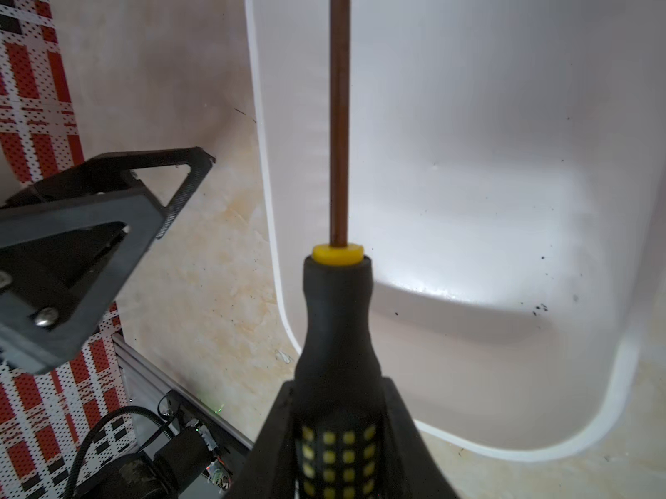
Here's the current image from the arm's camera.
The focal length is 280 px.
Operator: what is distance of point (15, 100) to the camera
Answer in a sentence.
Robot: The estimated depth of point (15, 100) from the camera is 42.2 cm.
Operator: What's the range from the camera to point (174, 109)? Answer in a sentence.
Robot: The distance between the lens and point (174, 109) is 30.1 cm.
Operator: From the camera, how far is point (261, 54)? Answer in a sentence.
Robot: Point (261, 54) appears at a camera distance of 14.4 cm.
Operator: How much distance separates the camera from point (162, 479)? Answer in a sentence.
Robot: From where the picture was taken, point (162, 479) is about 37.2 cm away.
Operator: Depth-wise, how much farther is point (122, 79) than point (221, 75)? Answer in a sentence.
Robot: Behind point (221, 75), at a greater camera distance, sits point (122, 79), by 8.6 cm.
Operator: For this image, determine the depth of point (36, 109). Answer in a sentence.
Robot: The distance between the camera and point (36, 109) comes out to 44.1 cm.
Operator: How far are point (174, 109) and point (221, 75) from each other? Answer in a sentence.
Robot: A string stretched from point (174, 109) to point (221, 75) would measure 8.5 cm.
